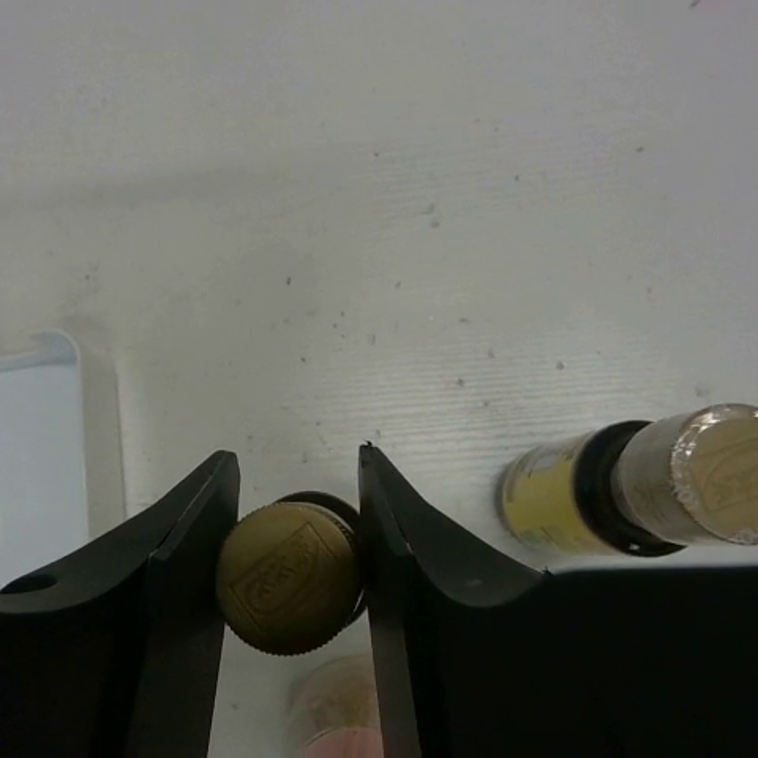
Let's figure out how wide the tan cap at pixel [289, 572] is.

1 inch.

how far away is the tan cap at pixel [289, 572] from the camera in this shot

4 inches.

